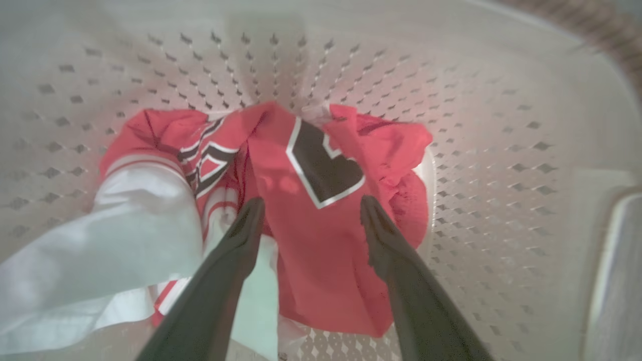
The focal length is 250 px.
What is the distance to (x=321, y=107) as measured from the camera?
0.609ft

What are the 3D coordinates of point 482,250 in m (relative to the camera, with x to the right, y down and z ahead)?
(0.118, 0.056, 0.175)

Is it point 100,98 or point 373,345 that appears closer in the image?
point 100,98

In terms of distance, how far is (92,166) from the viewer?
0.508 ft

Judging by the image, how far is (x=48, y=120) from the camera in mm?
118

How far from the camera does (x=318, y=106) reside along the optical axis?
0.605 ft

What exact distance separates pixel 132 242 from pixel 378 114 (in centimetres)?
18.6

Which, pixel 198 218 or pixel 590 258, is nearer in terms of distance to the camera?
pixel 590 258

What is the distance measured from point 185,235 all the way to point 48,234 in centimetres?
6.7

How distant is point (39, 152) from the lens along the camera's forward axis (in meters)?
0.121

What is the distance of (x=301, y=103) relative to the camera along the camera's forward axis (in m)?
0.180

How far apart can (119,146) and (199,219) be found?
7.6 cm

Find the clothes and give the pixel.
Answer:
[326, 250]

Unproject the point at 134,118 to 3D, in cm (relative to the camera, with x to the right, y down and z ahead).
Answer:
(-12.3, -3.7, 16.4)

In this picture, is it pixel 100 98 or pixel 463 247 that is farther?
pixel 463 247

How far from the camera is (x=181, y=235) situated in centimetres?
16.4

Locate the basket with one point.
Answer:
[501, 126]

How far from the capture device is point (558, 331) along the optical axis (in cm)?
12.6

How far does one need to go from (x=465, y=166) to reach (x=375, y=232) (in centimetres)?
12.9
